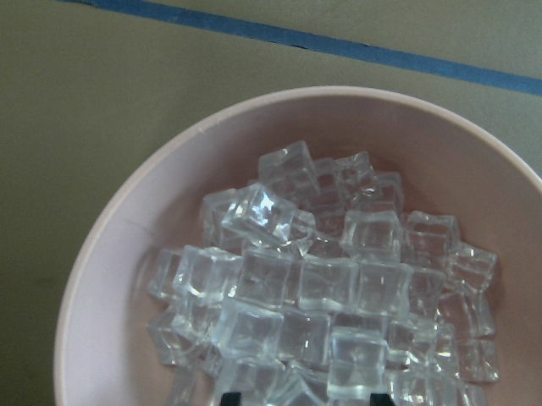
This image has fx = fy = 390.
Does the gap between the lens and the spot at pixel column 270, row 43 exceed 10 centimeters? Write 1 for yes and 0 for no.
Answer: 1
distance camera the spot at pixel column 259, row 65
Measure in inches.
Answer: 9.4 inches, roughly.
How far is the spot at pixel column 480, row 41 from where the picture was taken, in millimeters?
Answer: About 244 millimeters from the camera.
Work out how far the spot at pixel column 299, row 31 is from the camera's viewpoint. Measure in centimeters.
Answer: Its depth is about 23.9 centimeters.
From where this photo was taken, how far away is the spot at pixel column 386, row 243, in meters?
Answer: Somewhere near 0.188 meters.
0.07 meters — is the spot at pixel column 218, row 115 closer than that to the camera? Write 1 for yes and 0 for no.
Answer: 0
